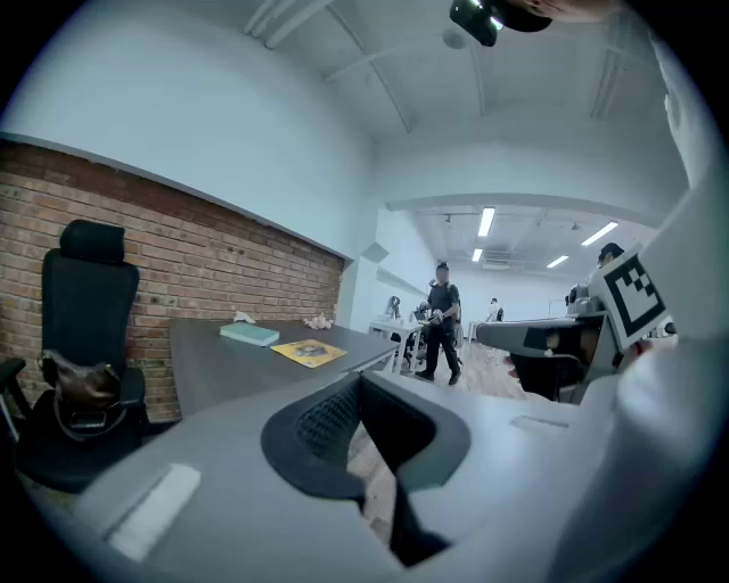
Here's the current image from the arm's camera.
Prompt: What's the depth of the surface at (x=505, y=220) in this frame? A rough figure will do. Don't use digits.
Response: three hundred ten centimetres

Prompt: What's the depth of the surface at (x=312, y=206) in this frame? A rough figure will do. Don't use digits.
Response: one hundred twenty-five centimetres

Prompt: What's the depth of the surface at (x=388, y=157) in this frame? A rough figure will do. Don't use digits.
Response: one hundred eighty-six centimetres

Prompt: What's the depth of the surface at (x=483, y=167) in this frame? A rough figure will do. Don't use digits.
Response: one hundred thirty centimetres

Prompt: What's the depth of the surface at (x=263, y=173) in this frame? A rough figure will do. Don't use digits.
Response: eighty-seven centimetres

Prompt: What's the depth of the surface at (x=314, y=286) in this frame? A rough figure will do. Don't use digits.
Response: one hundred fifty-five centimetres

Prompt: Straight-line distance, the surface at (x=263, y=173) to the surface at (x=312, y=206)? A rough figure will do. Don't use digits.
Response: forty-five centimetres

